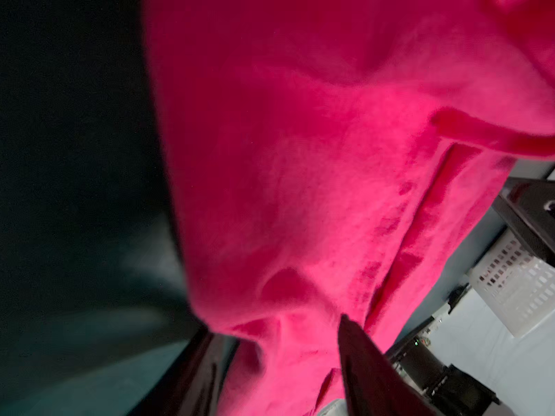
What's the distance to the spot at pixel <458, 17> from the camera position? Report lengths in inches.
2.2 inches
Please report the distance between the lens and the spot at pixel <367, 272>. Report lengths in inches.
5.4 inches
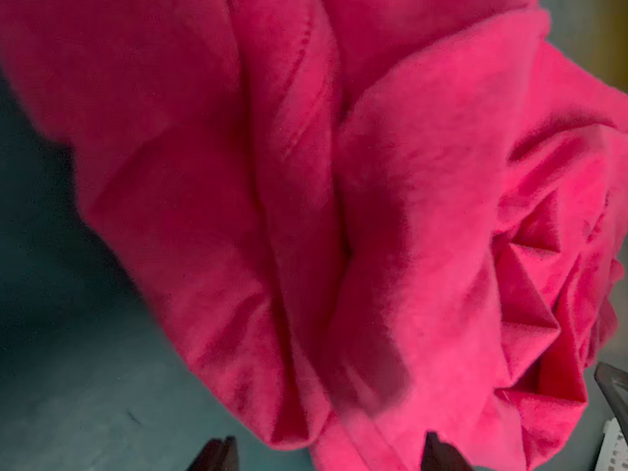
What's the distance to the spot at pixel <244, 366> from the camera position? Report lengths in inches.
4.8 inches
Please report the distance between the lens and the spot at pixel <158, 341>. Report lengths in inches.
4.6 inches
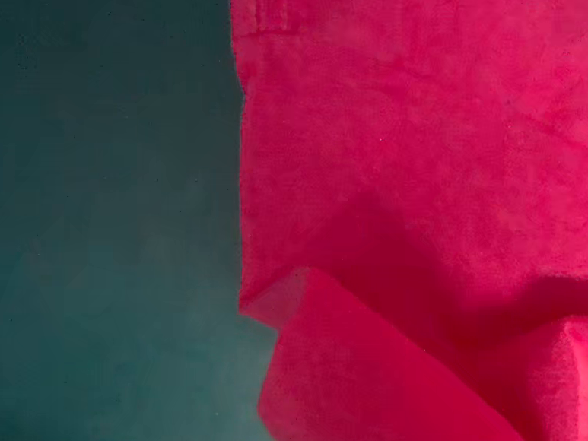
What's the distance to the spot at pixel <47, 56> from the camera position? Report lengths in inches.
6.2 inches
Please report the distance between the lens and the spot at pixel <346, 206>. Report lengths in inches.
5.8 inches
